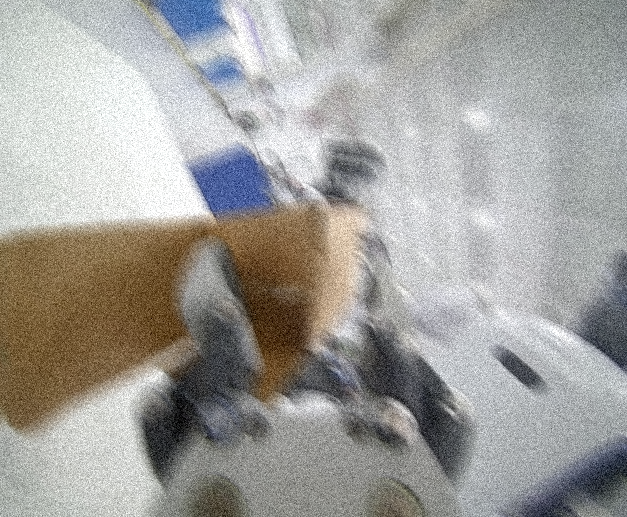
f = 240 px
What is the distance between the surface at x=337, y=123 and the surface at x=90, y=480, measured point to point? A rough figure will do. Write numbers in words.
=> Eight hundred sixty-nine centimetres
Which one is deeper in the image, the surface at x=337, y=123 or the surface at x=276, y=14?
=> The surface at x=337, y=123
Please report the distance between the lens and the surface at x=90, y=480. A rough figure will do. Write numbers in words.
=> Sixteen centimetres
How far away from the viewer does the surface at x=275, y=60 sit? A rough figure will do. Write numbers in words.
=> Five hundred fifty-nine centimetres
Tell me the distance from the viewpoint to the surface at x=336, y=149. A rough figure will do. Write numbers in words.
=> Twenty-eight centimetres
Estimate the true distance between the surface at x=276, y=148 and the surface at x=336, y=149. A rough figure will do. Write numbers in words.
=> Seven hundred five centimetres
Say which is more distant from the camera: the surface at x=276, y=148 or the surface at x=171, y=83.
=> The surface at x=276, y=148
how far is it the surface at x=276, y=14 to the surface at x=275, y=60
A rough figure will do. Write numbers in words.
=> Ninety-seven centimetres
